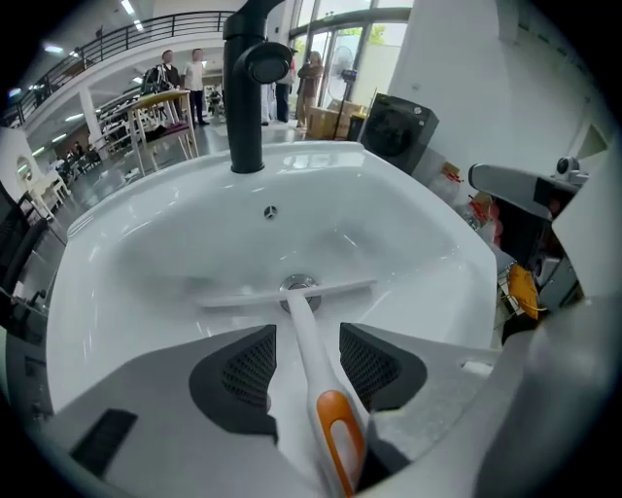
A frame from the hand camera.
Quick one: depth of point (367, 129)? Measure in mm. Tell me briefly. About 1282 millimetres from the camera.
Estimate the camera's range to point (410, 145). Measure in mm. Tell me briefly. Depth: 1068 millimetres.
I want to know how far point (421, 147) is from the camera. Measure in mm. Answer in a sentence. The depth is 1138 millimetres.
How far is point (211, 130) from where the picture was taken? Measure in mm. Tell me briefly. Approximately 1939 millimetres.
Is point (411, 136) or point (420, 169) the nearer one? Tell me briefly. Point (411, 136), I think.
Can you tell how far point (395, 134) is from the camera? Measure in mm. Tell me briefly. Estimated at 1115 millimetres.
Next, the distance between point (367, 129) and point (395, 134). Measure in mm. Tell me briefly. About 318 millimetres.
